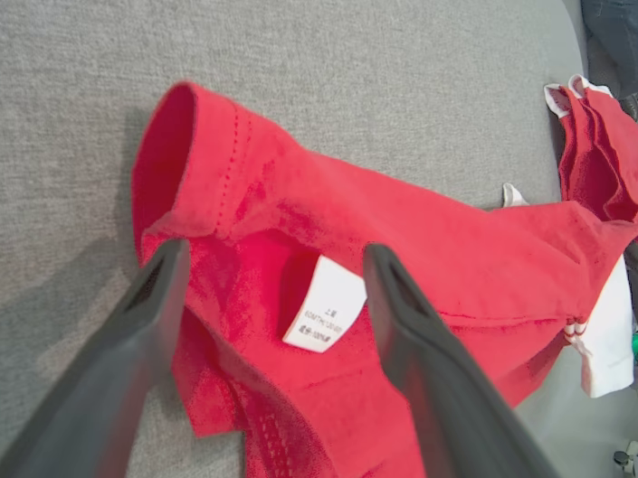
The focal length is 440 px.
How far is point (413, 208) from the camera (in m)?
0.196
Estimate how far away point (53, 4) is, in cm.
11.4
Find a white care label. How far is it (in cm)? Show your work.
Pixel: (336, 297)
Edges: (311, 349), (346, 269)
Span in pixels = √((346 − 311)² + (349 − 269)²) = 87 px
Real span ≈ 2.9 cm
Depth = focal length × real span ÷ span in pixels = 440 × 2.9 ÷ 87 = 14.7 cm
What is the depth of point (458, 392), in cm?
6.8
